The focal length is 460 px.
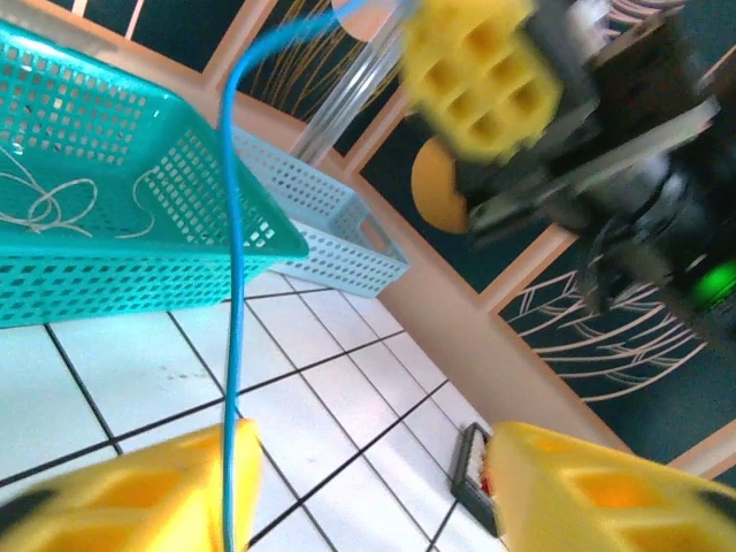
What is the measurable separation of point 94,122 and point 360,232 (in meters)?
0.437

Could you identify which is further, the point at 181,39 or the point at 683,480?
the point at 181,39

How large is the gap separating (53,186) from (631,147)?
0.454 meters

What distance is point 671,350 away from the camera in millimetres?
621

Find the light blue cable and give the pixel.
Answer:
(237,289)

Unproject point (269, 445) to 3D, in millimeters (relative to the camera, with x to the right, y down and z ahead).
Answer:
(-77, 134, 363)

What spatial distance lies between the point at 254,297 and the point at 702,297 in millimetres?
406

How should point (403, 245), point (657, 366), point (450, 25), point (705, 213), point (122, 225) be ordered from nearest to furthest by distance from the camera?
point (450, 25)
point (705, 213)
point (122, 225)
point (657, 366)
point (403, 245)

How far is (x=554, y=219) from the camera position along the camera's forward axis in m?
0.206

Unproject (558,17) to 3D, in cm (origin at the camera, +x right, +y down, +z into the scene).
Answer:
(6.0, -8.2, 14.1)

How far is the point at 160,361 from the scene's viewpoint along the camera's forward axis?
35.2 centimetres

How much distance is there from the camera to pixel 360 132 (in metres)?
0.827

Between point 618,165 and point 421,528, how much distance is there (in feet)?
1.205

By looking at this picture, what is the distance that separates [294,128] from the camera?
2.658ft

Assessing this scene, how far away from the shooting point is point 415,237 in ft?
2.574

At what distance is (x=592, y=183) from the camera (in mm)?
174

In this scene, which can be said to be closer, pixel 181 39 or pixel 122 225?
pixel 122 225

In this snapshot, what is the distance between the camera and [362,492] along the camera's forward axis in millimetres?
393
